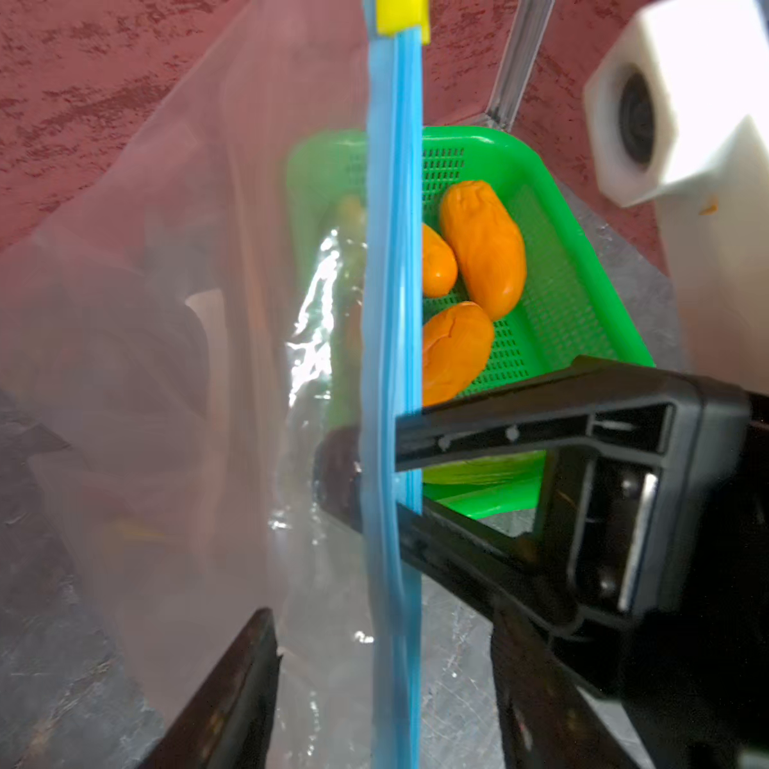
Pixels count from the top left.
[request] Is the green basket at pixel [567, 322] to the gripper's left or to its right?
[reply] Right.
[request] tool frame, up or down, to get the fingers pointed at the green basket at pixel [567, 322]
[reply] Down.
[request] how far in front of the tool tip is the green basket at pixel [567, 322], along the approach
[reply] 32.8 centimetres.
